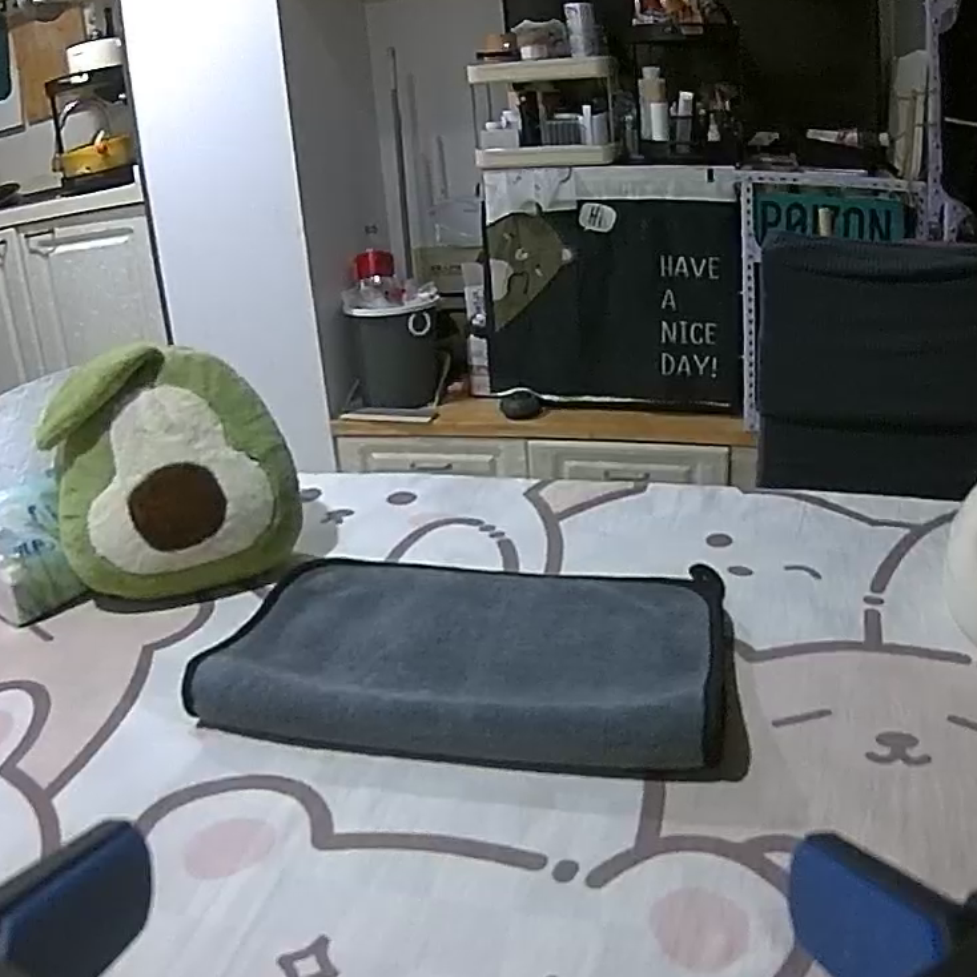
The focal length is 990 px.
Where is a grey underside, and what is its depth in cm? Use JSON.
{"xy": [366, 656], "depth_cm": 58.7}
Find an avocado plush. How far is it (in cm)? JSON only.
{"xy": [175, 465], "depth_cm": 66.5}
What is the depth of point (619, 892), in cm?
42.7
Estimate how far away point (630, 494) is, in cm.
78.0
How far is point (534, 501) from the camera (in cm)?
78.2
